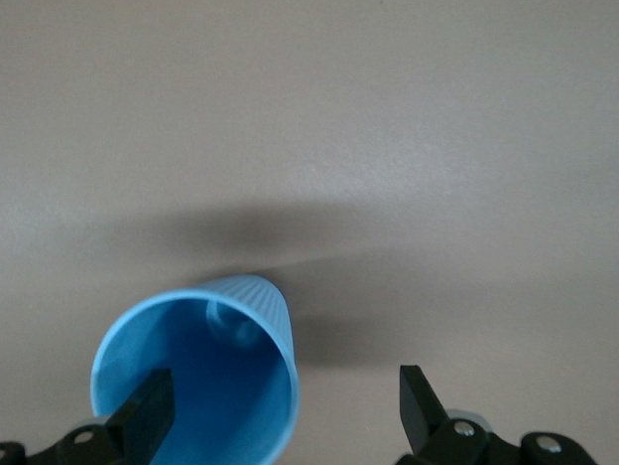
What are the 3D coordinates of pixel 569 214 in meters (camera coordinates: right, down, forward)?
(0.168, -0.012, 0.245)

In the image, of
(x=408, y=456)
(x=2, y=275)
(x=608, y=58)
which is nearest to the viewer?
(x=408, y=456)

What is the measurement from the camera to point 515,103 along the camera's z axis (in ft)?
0.790

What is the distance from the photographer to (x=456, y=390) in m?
0.256

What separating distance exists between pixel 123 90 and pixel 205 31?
66 millimetres

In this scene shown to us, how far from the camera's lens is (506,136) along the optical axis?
24.2 cm

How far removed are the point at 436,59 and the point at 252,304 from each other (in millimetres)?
191

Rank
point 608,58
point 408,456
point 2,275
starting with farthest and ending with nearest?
point 2,275 → point 608,58 → point 408,456

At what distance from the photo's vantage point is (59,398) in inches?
10.42

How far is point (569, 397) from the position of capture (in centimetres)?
25.4

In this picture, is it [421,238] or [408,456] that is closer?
[408,456]

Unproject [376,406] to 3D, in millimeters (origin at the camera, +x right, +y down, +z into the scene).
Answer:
(45, 118, 259)

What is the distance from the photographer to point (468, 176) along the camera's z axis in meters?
0.245

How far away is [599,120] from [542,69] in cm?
4.9

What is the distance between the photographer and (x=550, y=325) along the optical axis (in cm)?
25.1

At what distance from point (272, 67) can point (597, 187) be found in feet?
0.728

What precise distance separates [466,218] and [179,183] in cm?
18.8

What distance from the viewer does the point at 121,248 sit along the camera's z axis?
256 mm

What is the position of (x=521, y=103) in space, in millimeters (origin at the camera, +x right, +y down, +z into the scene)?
(134, -81, 241)

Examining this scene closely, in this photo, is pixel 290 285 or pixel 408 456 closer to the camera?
pixel 408 456

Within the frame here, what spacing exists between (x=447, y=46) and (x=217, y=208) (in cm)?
17.9

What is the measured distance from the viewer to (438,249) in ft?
0.818
